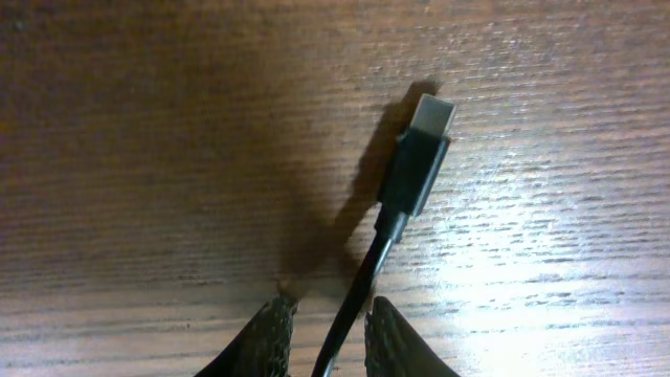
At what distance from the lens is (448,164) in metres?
0.083

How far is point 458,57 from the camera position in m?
0.073

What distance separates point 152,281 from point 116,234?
17 mm

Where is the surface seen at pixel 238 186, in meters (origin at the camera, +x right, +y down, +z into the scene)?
(-0.023, 0.000, 0.083)

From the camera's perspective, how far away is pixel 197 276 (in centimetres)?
9.3

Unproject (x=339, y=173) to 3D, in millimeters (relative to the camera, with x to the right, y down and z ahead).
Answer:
(2, -3, 83)

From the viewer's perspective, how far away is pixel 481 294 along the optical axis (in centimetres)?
10.1

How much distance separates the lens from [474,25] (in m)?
0.070

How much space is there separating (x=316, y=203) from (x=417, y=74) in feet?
0.125

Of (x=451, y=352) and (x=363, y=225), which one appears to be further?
(x=451, y=352)

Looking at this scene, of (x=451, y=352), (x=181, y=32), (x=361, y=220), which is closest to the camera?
(x=181, y=32)

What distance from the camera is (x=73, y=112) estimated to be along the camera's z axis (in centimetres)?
7.3

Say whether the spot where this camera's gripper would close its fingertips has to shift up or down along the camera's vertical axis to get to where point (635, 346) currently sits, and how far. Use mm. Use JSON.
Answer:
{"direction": "down", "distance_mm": 20}

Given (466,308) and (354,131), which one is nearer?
(354,131)

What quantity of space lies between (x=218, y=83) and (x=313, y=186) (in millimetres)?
32

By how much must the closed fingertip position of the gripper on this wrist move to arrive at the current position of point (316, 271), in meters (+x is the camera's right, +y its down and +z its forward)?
(-0.004, -0.011, 0.000)

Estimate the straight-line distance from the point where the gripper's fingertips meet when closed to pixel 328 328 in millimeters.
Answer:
12

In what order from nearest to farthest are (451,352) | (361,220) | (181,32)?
(181,32), (361,220), (451,352)

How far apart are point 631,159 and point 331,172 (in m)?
0.077

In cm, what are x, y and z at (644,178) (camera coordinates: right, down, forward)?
(8.3, -0.2, 8.9)

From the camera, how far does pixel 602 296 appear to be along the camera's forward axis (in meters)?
0.105

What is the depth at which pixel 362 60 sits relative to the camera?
72mm

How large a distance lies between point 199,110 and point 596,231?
0.109 metres

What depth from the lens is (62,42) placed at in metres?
0.067

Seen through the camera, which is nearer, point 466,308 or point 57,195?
point 57,195

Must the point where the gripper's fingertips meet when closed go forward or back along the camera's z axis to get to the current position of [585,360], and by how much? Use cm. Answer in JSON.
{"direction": "forward", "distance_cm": 2.2}

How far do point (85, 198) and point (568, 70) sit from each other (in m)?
0.117
